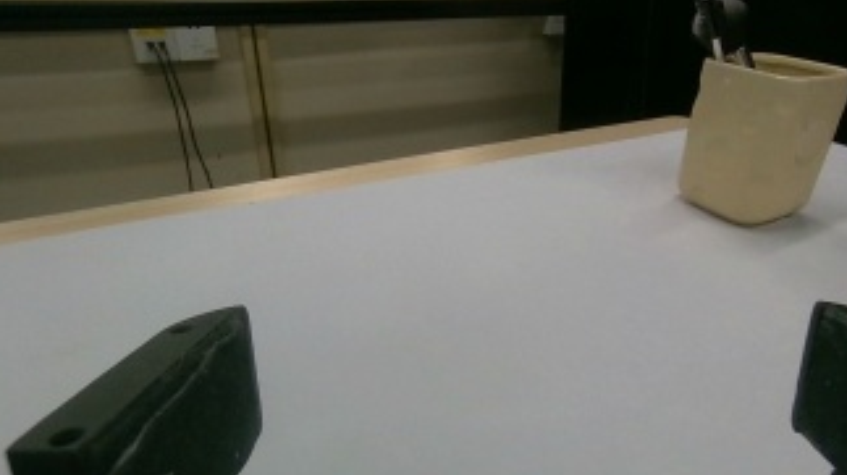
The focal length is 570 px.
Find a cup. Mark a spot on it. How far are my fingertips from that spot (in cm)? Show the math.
Where the fingertips would meet: pixel (518, 327), depth ≈ 11.4 cm
Cup: pixel (767, 137), depth ≈ 38.6 cm
Ahead = object depth - fingertip depth = 38.6 - 11.4 = 27.2 cm
Right of the fingertips ≈ 19.3 cm
Down from the fingertips ≈ -11.1 cm
Total distance = sqrt(ahead^2 + right^2 + down^2) = sqrt(27.2^2 + 19.3^2 + (-11.1)^2) = 35.2 cm
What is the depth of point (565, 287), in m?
0.343
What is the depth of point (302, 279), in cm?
34.0
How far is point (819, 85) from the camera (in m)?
0.370
